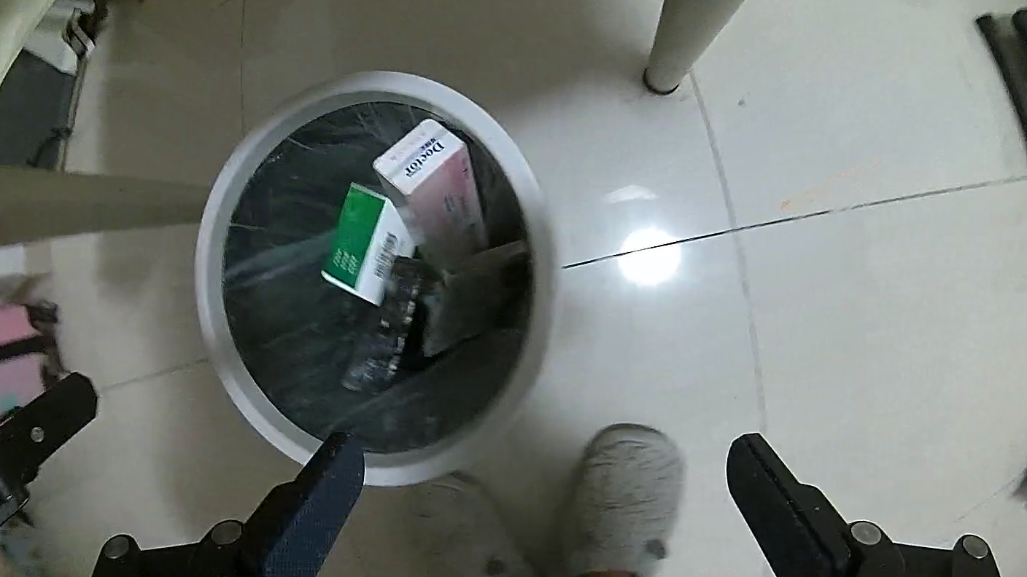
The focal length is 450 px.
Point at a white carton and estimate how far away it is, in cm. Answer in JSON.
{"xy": [428, 175], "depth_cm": 22.3}
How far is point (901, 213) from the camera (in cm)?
42.4
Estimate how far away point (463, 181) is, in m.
0.249
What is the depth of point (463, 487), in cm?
49.9
